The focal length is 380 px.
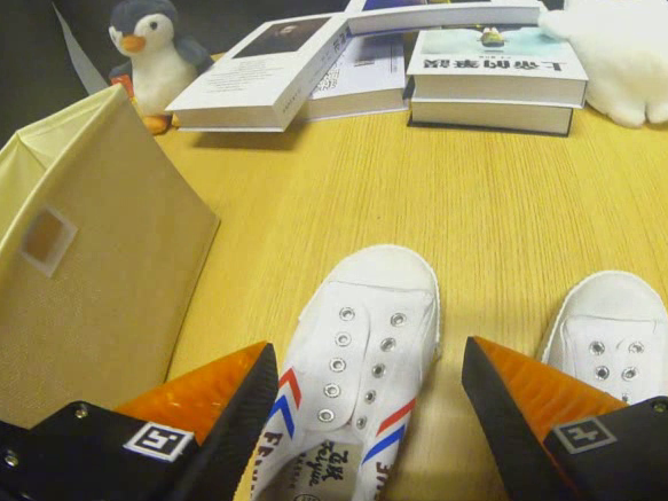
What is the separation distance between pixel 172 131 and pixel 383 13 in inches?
13.58

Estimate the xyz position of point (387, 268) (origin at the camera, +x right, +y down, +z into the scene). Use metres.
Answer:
(0.031, 0.013, 0.220)

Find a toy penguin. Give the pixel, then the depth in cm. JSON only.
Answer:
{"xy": [148, 51], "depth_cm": 38.9}

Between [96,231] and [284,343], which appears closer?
[96,231]

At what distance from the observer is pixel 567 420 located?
0.080 meters

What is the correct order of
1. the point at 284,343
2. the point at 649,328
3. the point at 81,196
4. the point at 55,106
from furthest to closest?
the point at 55,106 > the point at 284,343 > the point at 81,196 > the point at 649,328

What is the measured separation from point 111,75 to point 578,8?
2.065 feet

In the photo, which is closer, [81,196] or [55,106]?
[81,196]

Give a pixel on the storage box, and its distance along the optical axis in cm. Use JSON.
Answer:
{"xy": [71, 280], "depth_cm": 19.0}

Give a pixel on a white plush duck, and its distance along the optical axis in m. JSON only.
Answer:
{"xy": [634, 45], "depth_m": 0.206}

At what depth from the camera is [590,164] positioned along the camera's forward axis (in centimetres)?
27.2

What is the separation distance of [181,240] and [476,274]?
9.20 inches

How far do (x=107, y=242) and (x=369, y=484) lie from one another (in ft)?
0.731

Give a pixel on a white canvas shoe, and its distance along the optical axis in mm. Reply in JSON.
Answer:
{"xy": [346, 373], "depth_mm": 188}

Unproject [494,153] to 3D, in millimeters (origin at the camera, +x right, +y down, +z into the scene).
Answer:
(146, -99, 309)

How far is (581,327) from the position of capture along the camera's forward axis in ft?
0.539

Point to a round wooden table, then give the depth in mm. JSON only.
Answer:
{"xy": [518, 211], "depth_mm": 271}

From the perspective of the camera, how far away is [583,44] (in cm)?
24.8

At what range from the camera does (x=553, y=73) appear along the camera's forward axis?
24.9cm

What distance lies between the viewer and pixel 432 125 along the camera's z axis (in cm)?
35.0

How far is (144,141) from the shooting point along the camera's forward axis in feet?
0.802

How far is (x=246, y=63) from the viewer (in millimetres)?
410
